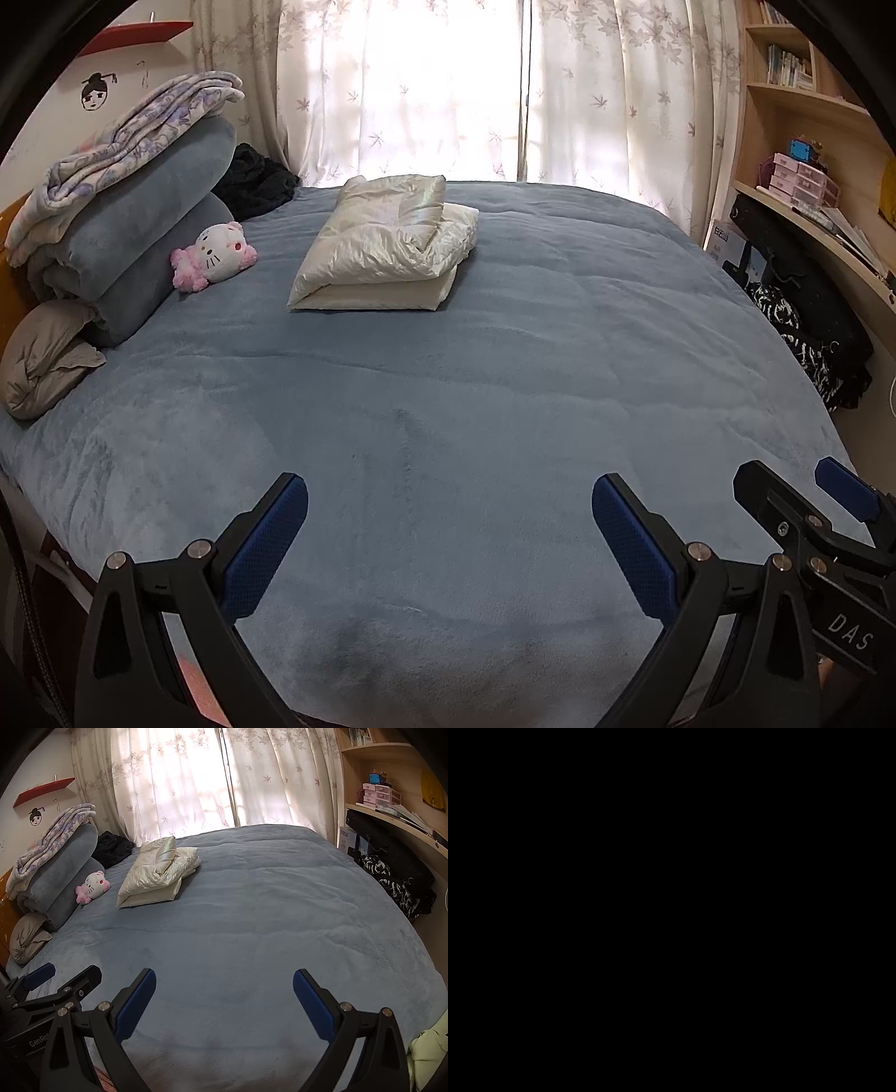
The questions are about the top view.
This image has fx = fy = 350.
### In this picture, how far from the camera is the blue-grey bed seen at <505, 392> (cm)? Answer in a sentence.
I'd say 42.8cm.

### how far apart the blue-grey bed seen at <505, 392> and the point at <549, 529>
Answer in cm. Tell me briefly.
Around 18.2cm.

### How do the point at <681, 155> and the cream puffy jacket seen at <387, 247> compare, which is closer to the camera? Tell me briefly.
Closer: the cream puffy jacket seen at <387, 247>

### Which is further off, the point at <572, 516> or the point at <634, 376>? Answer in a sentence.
It would be the point at <634, 376>.

